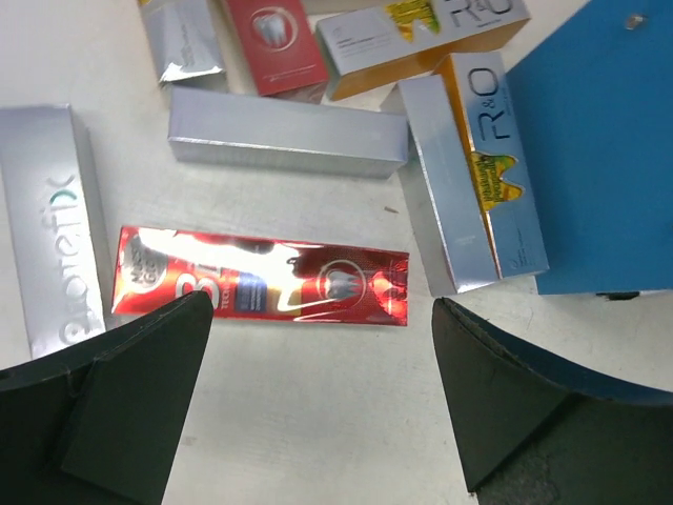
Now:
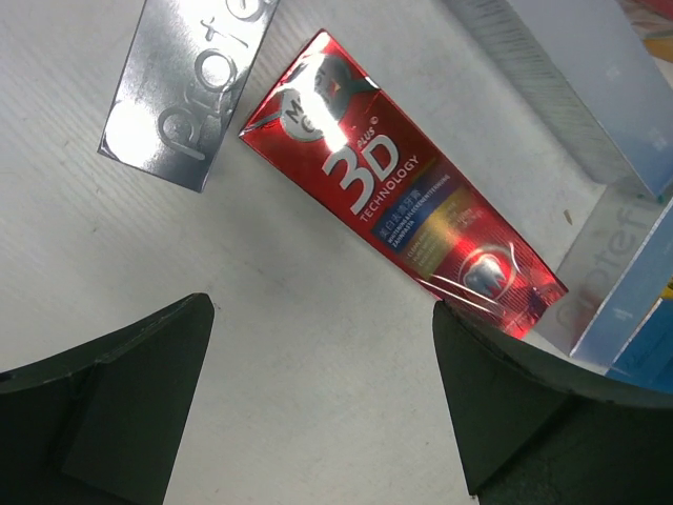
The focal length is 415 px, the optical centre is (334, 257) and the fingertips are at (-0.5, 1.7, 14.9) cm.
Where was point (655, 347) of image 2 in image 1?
[522, 243]
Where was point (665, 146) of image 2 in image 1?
[380, 135]
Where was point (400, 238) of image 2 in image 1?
[258, 302]
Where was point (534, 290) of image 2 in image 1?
[386, 270]
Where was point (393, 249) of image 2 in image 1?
[260, 311]
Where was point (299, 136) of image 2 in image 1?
[148, 288]
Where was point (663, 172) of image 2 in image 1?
[396, 146]
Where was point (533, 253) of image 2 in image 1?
[361, 248]
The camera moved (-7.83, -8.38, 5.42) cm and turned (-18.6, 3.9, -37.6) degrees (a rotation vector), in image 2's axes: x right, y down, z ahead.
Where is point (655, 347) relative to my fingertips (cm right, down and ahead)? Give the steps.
In image 1: (522, 243)
Lens distortion: small
Without the rotation = (522, 243) rotated by (18.6, -3.9, 37.6) degrees = (506, 226)
Disparity in x = 506 - 655 = -149 px
Pixels from centre = 506 - 334 = 172 px
Depth = (focal length · move right - pixels from centre · move ahead) / disparity = (415 · (-7.83) - 172 · 5.42) / (-149) = (-3249.45 - 932.24) / (-149) = -4181.69 / (-149) = 28.1 cm
Right of the camera ≈ 22.1 cm
Down from the camera ≈ 6.2 cm
Offset = (right, down, depth) - fingertips = (22.1, 6.2, 28.1) - (-0.5, 1.7, 14.9) = (22.6, 4.5, 13.2) cm
Between the fingers? no
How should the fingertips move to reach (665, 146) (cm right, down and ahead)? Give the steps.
In image 1: (380, 135)
Lens distortion: small
Without the rotation = (380, 135) rotated by (18.6, -3.9, 37.6) degrees = (478, 36)
Disparity in x = 478 - 665 = -187 px
Pixels from centre = 478 - 334 = 144 px
Depth = (focal length · move right - pixels from centre · move ahead) / disparity = (415 · (-7.83) - 144 · 5.42) / (-187) = (-3249.45 - 780.48) / (-187) = -4029.93 / (-187) = 21.6 cm
Right of the camera ≈ 17.5 cm
Down from the camera ≈ -5.8 cm
Offset = (right, down, depth) - fingertips = (17.5, -5.8, 21.6) - (-0.5, 1.7, 14.9) = (18.0, -7.5, 6.7) cm
Between the fingers? no
